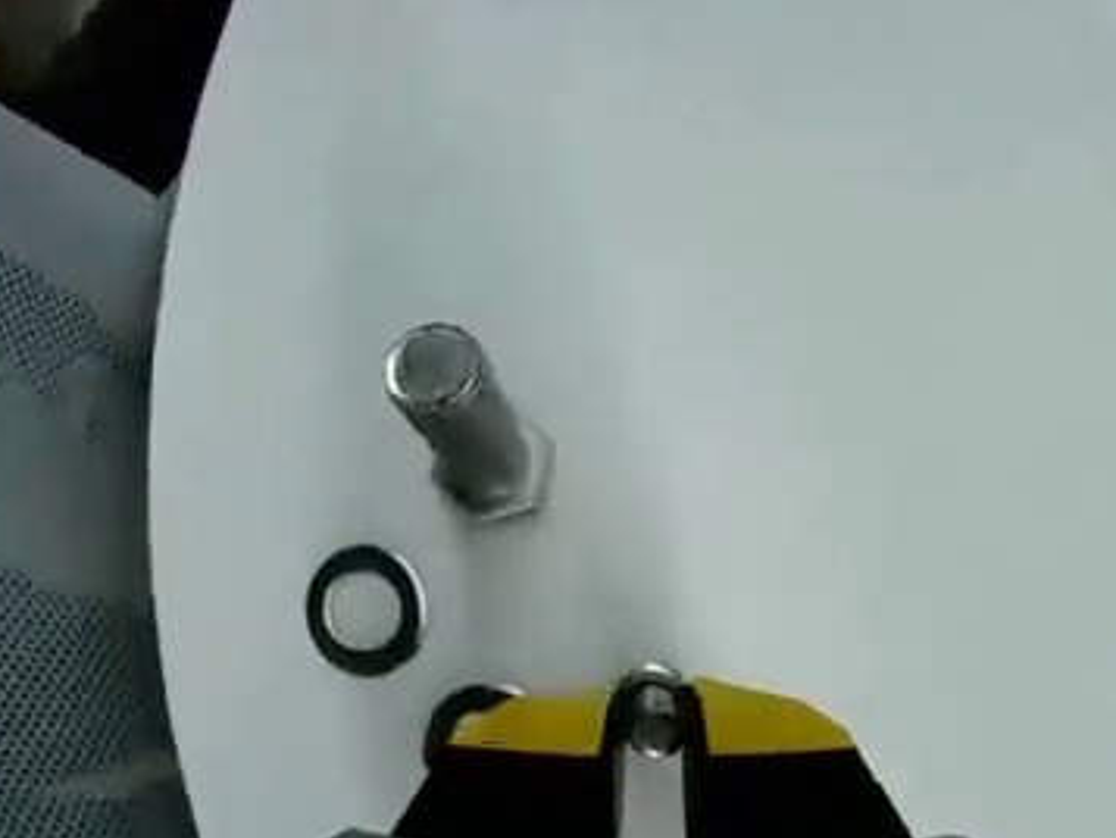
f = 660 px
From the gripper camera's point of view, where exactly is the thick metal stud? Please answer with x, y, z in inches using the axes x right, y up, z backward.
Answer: (-1.2, -0.1, -4.8)
